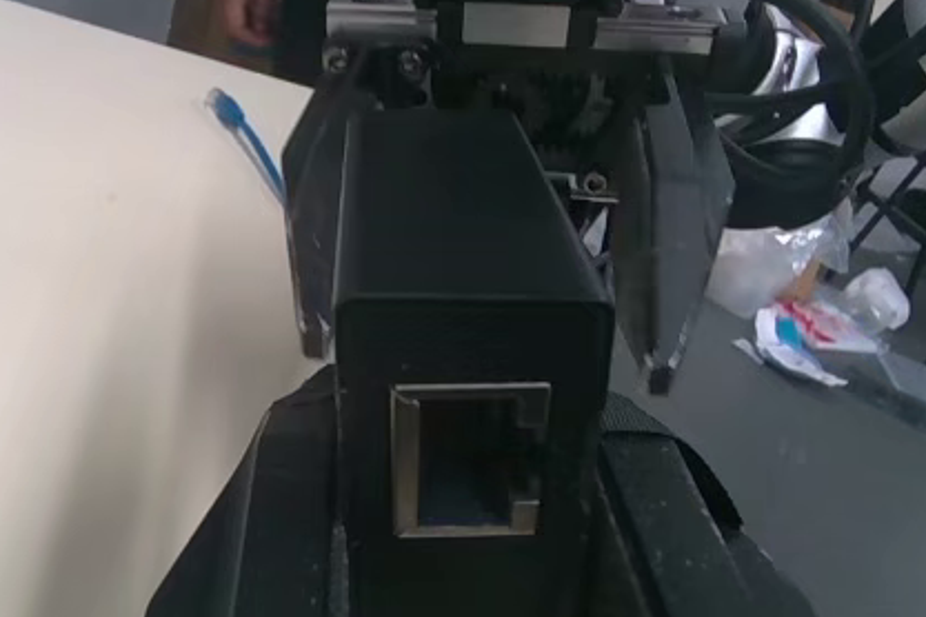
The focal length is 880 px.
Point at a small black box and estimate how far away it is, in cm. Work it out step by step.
Pixel: (471, 309)
Opposite edges: (343, 458), (591, 458)
Size in the image = 591 - 343 = 248 px
Physical size: about 2.0 cm
Distance = focal length * physical size / size in the image = 880 * 2.0 / 248 = 7.1 cm
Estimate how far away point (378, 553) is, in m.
0.072
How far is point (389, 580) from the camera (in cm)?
7.3
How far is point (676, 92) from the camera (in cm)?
15.0
